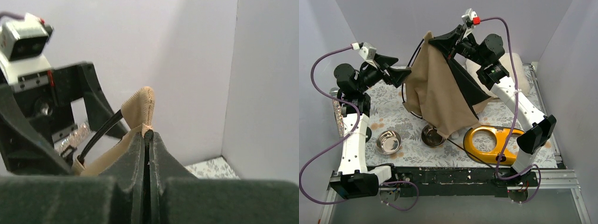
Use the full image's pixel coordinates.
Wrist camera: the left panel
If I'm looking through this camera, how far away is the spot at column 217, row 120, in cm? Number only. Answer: 84.2
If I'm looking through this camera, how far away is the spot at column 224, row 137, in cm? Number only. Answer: 87.7
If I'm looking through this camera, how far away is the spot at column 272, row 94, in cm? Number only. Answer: 61.4
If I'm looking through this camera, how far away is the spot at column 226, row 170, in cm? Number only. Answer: 84.4
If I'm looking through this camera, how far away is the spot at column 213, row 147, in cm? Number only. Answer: 89.7
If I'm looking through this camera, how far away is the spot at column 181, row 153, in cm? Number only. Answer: 86.7
